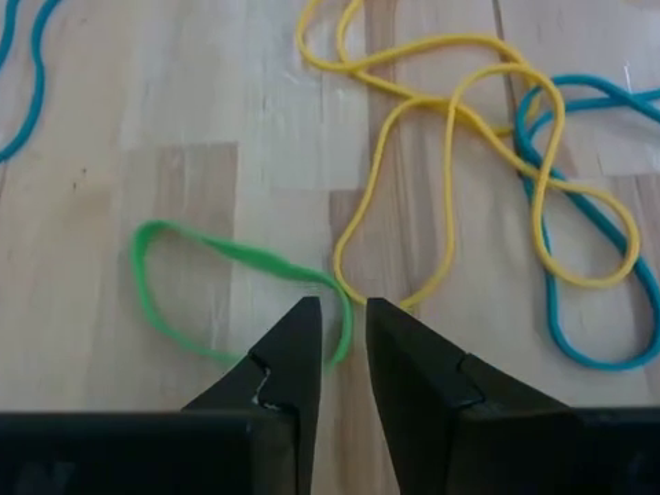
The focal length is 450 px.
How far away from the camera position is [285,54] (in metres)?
0.156

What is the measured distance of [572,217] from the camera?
5.10 inches

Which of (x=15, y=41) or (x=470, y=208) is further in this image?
(x=15, y=41)

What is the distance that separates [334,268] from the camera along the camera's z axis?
13.2cm

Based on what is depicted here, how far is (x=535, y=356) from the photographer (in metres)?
0.120

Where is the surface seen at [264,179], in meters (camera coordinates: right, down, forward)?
(-0.021, -0.022, 0.143)

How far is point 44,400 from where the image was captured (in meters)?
0.131

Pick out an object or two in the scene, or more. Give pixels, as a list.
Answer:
- green band [231,250]

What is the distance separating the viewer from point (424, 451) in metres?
0.072

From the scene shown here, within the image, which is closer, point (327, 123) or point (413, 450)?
point (413, 450)

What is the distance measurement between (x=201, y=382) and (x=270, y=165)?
7.0 centimetres

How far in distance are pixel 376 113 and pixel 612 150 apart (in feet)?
0.232

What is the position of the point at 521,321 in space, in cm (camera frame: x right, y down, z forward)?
(5.2, 2.0, 12.3)

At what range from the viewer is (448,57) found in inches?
5.86

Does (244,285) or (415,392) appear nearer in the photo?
(415,392)

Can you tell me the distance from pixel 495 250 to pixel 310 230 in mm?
54

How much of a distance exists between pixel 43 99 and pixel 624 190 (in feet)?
0.651

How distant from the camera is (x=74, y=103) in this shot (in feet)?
0.525
